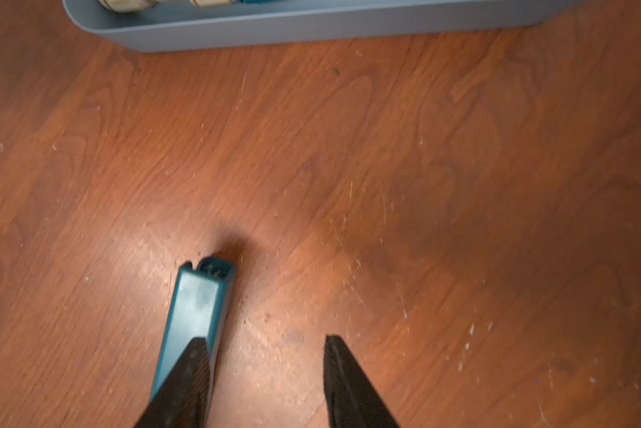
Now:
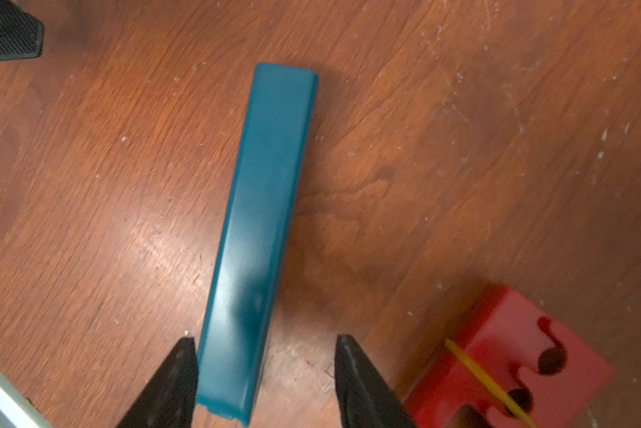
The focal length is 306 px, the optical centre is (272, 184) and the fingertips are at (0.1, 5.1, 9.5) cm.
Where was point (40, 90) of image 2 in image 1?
[21, 226]
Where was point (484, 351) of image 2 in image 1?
out of view
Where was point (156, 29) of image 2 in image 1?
[116, 186]
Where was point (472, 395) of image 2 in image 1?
out of view
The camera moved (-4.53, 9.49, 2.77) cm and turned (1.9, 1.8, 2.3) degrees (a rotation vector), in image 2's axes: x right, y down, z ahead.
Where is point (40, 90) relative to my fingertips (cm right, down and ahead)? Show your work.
Match in image 1: (21, 226)
Lens distortion: small
Without the rotation = (21, 226) rotated by (-1.9, -1.8, -2.3) degrees = (5, 248)
Parallax in y = 248 - 90 = 158 px
Pixels from centre = 248 - 184 = 64 px
Depth = (focal length * move down - pixels from centre * move ahead) / parallax = (306 * 9.49 - 64 * 2.77) / 158 = (2903.94 - 177.28) / 158 = 2726.66 / 158 = 17.3 cm
Right of the camera ≈ -13.2 cm
Down from the camera ≈ -4.9 cm
From the fingertips = (right, down, depth) - fingertips = (-13.2, -4.9, 17.3) - (0.1, 5.1, 9.5) = (-13.3, -10.0, 7.8) cm
Between the fingers? no
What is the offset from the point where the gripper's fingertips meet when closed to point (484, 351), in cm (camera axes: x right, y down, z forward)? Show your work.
Match in image 1: out of view, so can't triangulate
Estimated depth ≈ 12.3 cm
Right of the camera ≈ 8.6 cm
Down from the camera ≈ 6.3 cm
From the fingertips = (right, down, depth) - fingertips = (8.6, 6.3, 12.3) - (0.1, 5.1, 9.5) = (8.5, 1.2, 2.8) cm
Between the fingers? no
